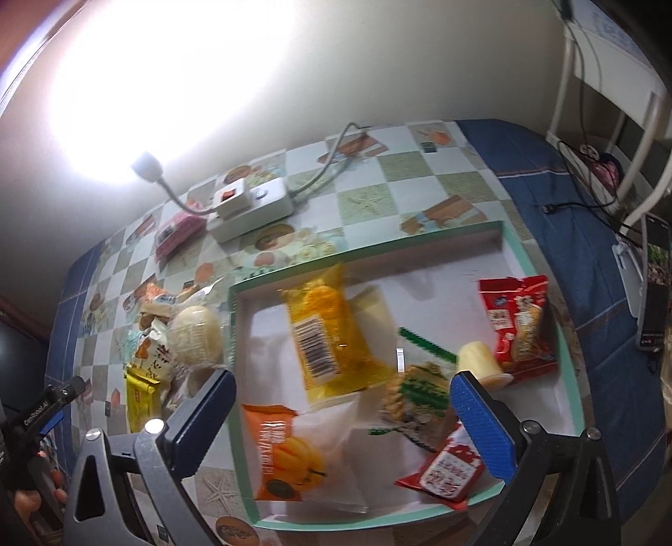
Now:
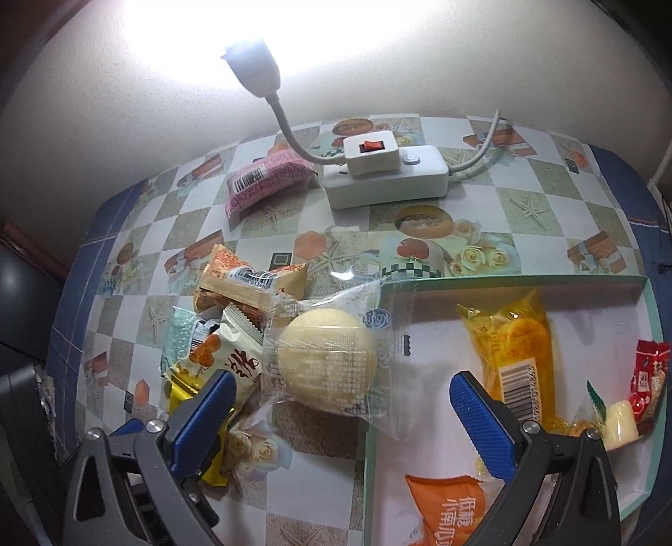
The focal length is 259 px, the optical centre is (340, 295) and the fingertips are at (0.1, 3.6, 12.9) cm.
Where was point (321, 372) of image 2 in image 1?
[186, 340]
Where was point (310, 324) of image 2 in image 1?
[181, 315]
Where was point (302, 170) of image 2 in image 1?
[197, 220]
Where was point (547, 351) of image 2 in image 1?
[335, 307]
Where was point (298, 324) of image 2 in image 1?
[177, 317]
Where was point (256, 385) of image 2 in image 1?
[173, 366]
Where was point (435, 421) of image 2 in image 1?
[279, 374]
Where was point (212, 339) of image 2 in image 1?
[145, 341]
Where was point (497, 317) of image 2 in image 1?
[295, 291]
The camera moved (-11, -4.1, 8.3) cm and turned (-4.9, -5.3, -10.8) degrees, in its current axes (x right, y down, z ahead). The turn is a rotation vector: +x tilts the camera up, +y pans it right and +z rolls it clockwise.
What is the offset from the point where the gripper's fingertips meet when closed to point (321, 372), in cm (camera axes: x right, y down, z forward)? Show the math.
Same point in image 1: (186, 340)
Lens distortion: too large to triangulate
Depth by eye ≈ 12.6 cm
Right of the camera ≈ -1.0 cm
Down from the camera ≈ 3.9 cm
From the fingertips = (right, down, depth) - fingertips = (-1.0, 3.9, 12.6) - (0.1, 3.6, 12.9) = (-1.1, 0.3, -0.3) cm
Between the fingers? yes
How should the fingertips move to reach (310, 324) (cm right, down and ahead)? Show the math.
Same point in image 1: (181, 315)
Lens distortion: too large to triangulate
Depth by eye ≈ 13.3 cm
Right of the camera = (x - centre x) · depth / focal length = (310 - 340) · 13.3 / 259 = -1.5 cm
Down from the camera = (y - centre y) · depth / focal length = (324 - 295) · 13.3 / 259 = 1.5 cm
From the fingertips = (right, down, depth) - fingertips = (-1.5, 1.5, 13.3) - (0.1, 3.6, 12.9) = (-1.6, -2.1, 0.4) cm
Between the fingers? no
